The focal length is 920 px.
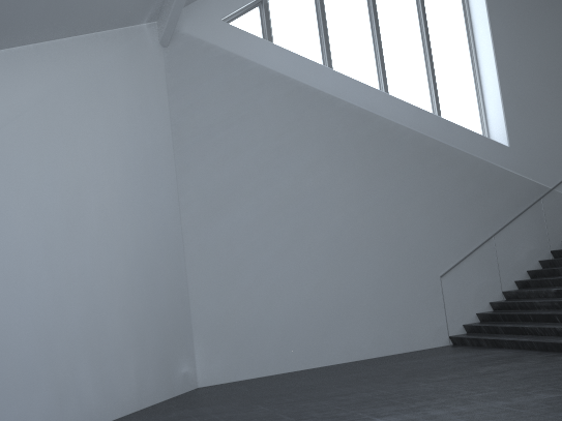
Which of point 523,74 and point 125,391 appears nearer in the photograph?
point 125,391

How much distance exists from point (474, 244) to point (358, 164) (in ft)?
9.90

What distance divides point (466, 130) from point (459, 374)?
706 centimetres

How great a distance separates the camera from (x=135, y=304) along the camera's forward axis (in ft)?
42.0

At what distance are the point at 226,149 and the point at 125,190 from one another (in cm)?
291

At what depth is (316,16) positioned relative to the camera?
691 inches

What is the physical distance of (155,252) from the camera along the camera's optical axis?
1371cm

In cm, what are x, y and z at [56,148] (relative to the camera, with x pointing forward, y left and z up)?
(1117, 277, 76)

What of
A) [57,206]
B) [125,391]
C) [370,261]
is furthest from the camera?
[370,261]

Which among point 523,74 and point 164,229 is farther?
point 523,74

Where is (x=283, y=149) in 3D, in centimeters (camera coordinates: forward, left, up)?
(1607, -3, 107)

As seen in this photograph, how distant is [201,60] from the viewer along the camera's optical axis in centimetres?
1544

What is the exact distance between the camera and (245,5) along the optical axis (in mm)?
16296

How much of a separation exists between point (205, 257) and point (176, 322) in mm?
1338

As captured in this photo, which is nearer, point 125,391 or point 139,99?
point 125,391

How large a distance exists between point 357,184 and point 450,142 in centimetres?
251

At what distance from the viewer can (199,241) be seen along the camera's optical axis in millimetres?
14979

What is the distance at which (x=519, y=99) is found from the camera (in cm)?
1932

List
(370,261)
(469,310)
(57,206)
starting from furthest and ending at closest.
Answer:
(469,310) > (370,261) > (57,206)

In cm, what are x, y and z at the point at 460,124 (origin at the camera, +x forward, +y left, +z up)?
(1919, -371, 179)

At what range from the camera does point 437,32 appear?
63.0 ft

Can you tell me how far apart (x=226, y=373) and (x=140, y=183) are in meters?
3.55

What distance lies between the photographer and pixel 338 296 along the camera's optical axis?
16.3 m
